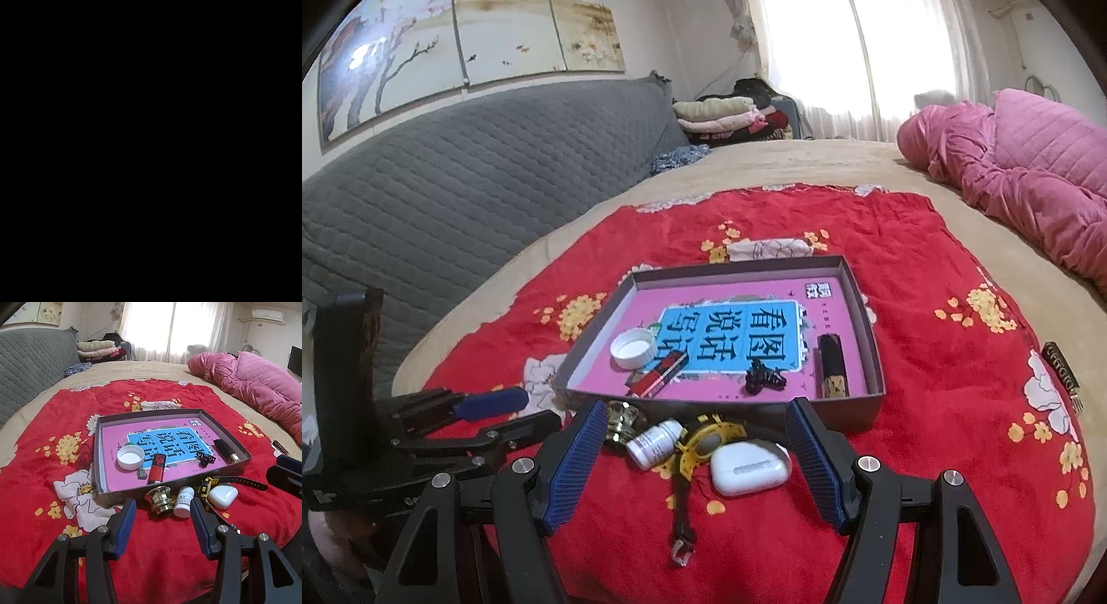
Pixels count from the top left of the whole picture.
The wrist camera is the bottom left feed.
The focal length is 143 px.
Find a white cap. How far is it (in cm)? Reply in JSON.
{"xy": [130, 457], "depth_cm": 26.2}
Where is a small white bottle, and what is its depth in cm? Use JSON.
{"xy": [184, 501], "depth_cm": 20.0}
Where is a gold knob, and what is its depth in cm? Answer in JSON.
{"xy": [160, 500], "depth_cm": 19.3}
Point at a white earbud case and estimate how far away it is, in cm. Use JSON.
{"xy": [222, 496], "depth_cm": 22.2}
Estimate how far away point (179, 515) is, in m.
0.20
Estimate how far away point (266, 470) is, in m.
0.29
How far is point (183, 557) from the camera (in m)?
0.16
